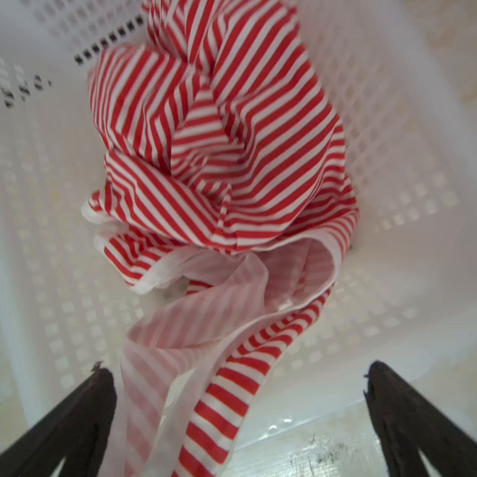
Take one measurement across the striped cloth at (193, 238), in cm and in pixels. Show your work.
True span ≈ 19.4 cm
Endpoints: (97, 238), (351, 238)
Apparent span = 351 - 97 = 254 px
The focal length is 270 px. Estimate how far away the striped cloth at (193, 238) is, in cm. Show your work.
Depth = focal length · true span / apparent span = 270 · 19.4 / 254 = 20.6 cm
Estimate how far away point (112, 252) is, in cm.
21.0
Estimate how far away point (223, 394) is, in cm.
12.3
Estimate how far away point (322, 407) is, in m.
0.126
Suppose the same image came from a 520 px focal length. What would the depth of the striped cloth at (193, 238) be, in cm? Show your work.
Depth = focal length · true span / apparent span = 520 · 19.4 / 254 = 39.7 cm
